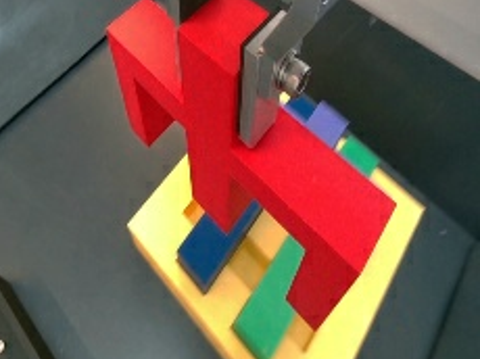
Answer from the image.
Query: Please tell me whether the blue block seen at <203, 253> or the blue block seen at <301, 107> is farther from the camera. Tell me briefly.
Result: It's the blue block seen at <301, 107>.
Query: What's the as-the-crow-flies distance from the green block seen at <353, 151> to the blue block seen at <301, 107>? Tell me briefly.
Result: Close to 67 mm.
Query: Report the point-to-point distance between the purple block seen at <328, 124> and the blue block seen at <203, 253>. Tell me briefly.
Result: Roughly 150 mm in a straight line.
